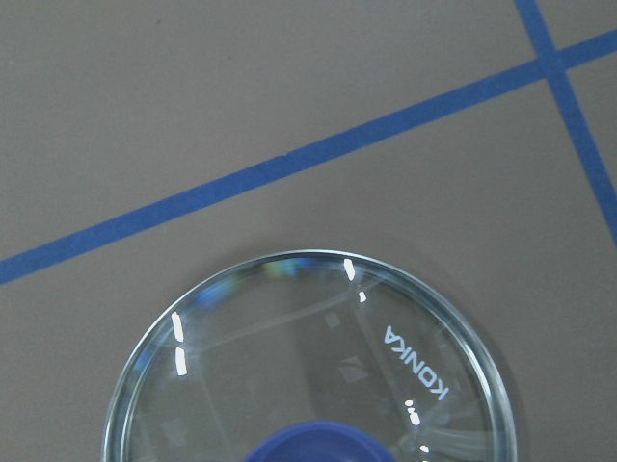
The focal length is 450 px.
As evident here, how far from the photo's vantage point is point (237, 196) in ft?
0.679

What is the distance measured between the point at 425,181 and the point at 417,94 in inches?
1.64

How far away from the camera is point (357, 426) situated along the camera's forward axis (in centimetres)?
20.2

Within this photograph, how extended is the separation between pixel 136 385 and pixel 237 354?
0.047 metres

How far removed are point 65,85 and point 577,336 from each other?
26.6cm

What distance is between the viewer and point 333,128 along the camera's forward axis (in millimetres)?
210

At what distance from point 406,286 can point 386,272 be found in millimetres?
11

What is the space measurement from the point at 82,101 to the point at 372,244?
0.492ft

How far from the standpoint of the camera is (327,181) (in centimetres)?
20.9

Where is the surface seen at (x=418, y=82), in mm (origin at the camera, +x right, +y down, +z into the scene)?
(52, -72, 213)

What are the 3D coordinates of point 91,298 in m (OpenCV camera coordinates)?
(-0.098, 0.030, 0.202)

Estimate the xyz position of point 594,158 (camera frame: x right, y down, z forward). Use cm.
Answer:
(13.7, -3.6, 21.4)

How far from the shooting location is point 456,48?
0.214 meters

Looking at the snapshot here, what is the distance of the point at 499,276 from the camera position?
20.9cm

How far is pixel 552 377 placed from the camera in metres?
0.207

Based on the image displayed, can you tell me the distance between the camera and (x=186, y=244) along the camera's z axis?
0.673 feet

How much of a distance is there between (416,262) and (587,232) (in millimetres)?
83

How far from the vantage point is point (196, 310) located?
7.99 inches
